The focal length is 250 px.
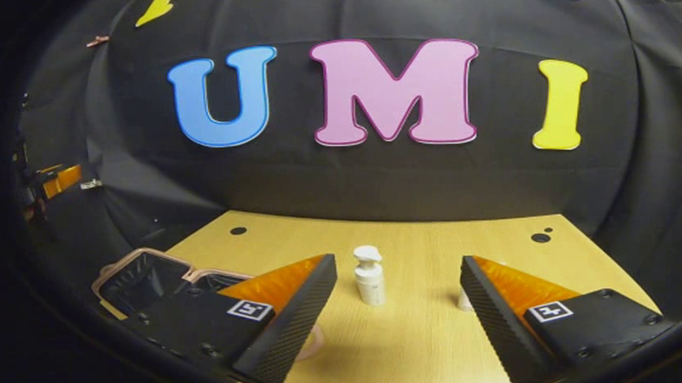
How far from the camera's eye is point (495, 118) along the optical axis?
461 mm

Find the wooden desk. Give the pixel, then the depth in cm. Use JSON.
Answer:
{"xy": [409, 352], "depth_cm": 29.9}

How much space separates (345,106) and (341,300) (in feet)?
1.545

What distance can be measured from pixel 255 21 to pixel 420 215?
761mm

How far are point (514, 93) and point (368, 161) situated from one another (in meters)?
0.407

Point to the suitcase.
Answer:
(144, 275)

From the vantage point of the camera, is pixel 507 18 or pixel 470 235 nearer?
pixel 507 18

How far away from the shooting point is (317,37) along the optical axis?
450mm

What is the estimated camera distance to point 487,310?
0.280 ft

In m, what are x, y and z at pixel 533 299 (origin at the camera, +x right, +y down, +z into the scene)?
(0.078, 0.057, 0.070)

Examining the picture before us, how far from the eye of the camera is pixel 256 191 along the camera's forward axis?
27.93 inches

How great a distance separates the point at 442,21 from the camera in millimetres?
374

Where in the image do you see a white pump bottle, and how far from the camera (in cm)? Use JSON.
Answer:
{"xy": [369, 275], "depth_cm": 36.8}

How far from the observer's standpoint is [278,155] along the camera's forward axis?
2.061 feet

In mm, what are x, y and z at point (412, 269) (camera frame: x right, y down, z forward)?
(151, 203, 512)

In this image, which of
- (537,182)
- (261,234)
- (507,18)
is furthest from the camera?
(261,234)

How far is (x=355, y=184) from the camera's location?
2.076ft

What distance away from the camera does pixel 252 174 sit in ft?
2.238

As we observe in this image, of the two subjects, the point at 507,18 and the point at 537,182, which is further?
the point at 537,182

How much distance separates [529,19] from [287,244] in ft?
3.136
